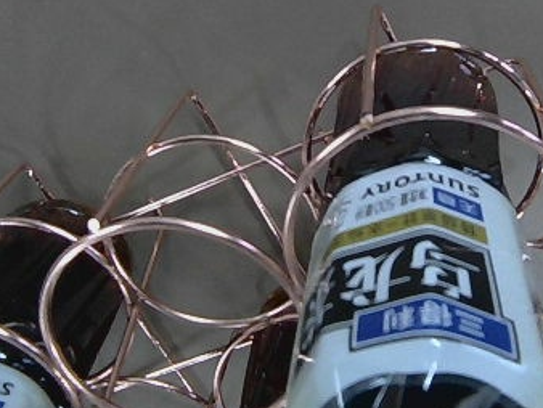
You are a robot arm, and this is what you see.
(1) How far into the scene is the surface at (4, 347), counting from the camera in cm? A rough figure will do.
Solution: It's roughly 27 cm from the lens.
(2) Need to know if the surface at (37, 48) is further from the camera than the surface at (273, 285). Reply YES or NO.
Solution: NO.
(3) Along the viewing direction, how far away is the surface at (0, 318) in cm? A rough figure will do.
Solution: 28 cm.
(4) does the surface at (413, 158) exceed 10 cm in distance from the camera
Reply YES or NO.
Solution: YES.
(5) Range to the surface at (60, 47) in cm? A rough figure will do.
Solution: Estimated at 33 cm.
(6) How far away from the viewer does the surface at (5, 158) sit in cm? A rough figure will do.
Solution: Estimated at 36 cm.
